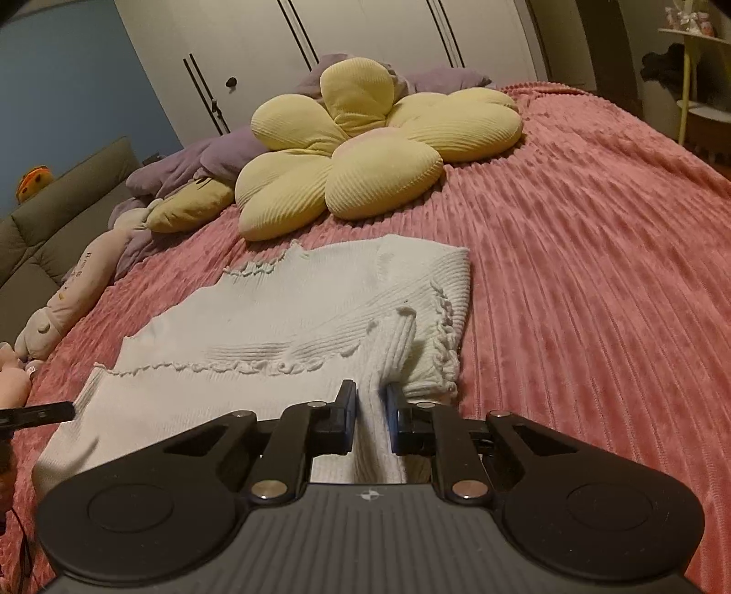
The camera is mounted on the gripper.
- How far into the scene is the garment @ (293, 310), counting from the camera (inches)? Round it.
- 11 inches
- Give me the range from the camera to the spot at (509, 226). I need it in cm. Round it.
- 25 centimeters
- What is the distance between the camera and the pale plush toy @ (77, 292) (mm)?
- 676 millimeters
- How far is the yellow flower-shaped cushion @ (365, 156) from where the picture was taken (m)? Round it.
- 0.38 meters
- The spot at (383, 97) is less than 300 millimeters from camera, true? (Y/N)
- N
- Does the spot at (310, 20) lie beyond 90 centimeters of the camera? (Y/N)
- Y
